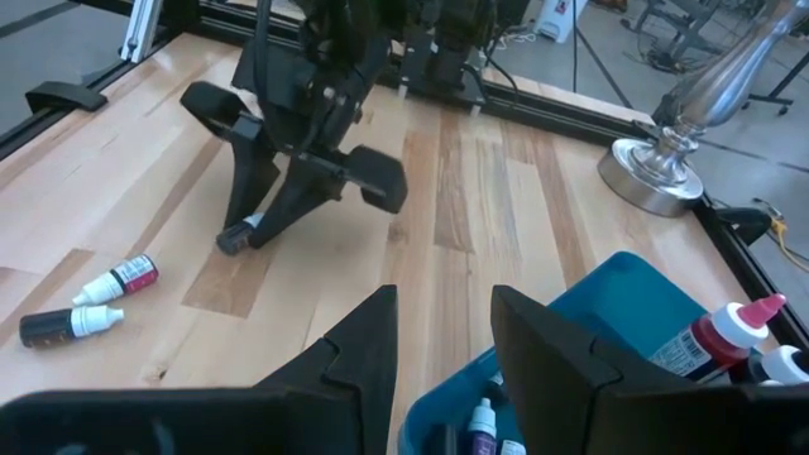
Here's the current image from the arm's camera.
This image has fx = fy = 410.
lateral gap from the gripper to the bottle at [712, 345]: right 194 millimetres
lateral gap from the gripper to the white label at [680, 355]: right 185 millimetres
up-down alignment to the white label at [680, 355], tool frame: down 129 millimetres
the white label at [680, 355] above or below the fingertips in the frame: below
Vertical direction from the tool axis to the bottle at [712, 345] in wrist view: down
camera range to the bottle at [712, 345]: 272 millimetres
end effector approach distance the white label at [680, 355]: 144 millimetres
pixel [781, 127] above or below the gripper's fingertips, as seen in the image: above
